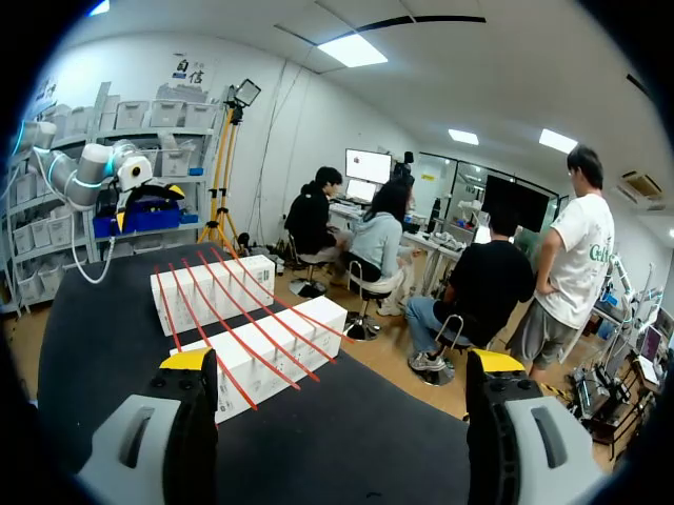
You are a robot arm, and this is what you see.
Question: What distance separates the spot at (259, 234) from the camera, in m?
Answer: about 2.82m

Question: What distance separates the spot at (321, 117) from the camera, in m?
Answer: about 2.83m

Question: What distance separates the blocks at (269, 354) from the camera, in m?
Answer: about 0.25m

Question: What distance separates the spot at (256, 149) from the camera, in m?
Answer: about 2.33m

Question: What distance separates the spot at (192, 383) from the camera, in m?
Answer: about 0.06m

